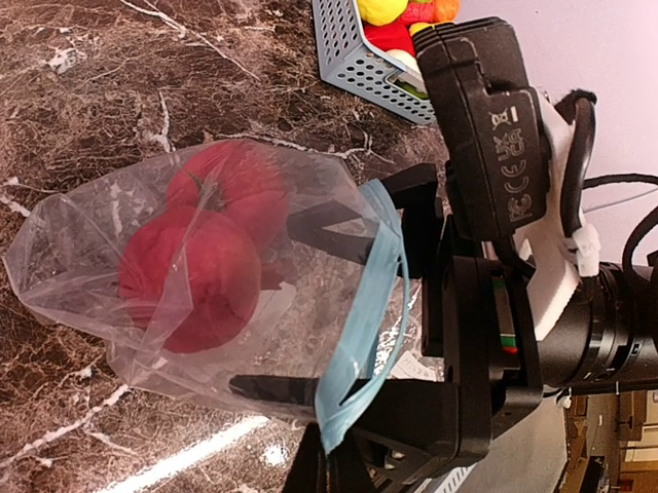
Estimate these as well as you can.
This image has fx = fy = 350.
please estimate depth for point (602, 228)
[centimetres]

~57.1 cm

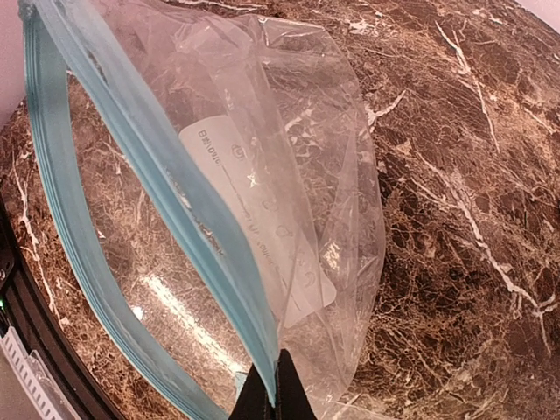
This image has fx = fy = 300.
please estimate depth for point (104, 152)
[centimetres]

~28.9 cm

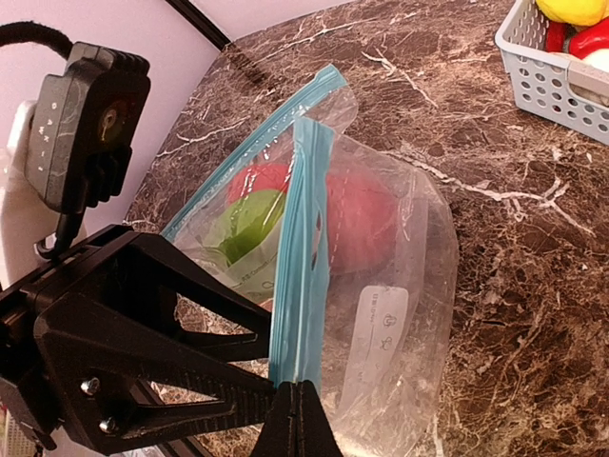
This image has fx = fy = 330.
please estimate depth for point (367, 437)
[centimetres]

~21.0 cm

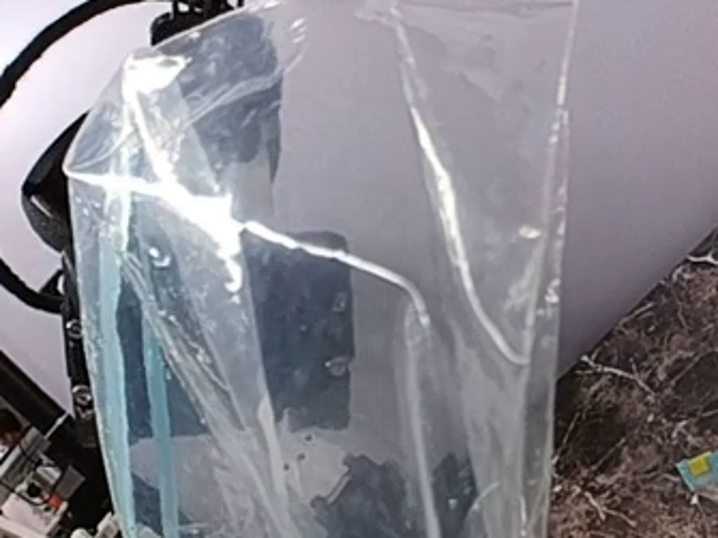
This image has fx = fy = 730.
please estimate depth for point (667, 69)
[centimetres]

~76.2 cm

